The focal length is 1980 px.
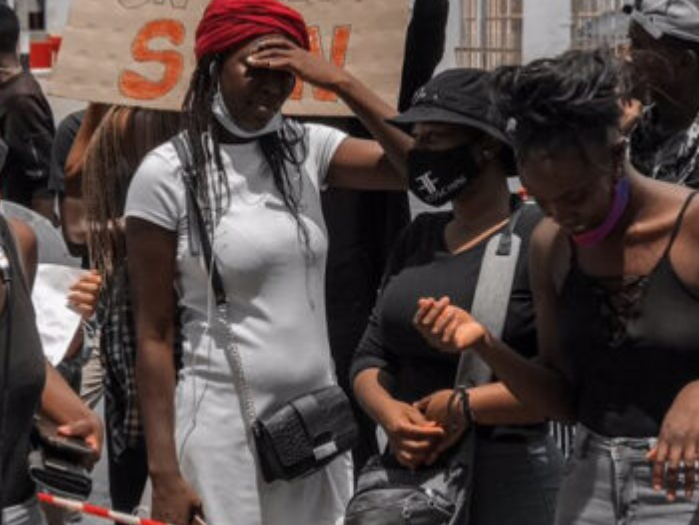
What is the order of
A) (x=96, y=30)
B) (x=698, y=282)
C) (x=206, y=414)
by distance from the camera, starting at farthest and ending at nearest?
(x=96, y=30) → (x=206, y=414) → (x=698, y=282)

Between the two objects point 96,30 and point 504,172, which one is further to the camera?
point 96,30

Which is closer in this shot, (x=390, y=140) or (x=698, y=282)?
(x=698, y=282)

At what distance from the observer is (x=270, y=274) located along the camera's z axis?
4.72 m

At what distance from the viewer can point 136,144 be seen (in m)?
5.95

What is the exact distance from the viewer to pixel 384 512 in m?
4.36

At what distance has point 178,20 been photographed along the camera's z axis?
5.64m

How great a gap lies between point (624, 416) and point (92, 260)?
2596 mm

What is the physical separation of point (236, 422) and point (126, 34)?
1.46m

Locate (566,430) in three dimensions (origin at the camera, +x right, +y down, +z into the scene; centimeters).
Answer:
(85, 66, 789)

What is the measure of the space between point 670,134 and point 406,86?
2.81ft

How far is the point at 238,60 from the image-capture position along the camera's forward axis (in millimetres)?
4713

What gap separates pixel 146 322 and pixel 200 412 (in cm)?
25

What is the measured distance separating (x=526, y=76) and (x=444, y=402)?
86 centimetres

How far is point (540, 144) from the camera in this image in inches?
151

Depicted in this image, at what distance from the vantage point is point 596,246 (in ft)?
13.1

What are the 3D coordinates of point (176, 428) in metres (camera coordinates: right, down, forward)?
(-0.42, 0.40, 4.79)

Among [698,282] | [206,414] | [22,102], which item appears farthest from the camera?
[22,102]

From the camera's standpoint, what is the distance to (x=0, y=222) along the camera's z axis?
3758 millimetres

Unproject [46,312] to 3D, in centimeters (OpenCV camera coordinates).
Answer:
(-86, 14, 559)

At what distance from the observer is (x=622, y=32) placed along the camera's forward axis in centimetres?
1763

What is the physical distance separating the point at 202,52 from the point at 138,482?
1626 mm
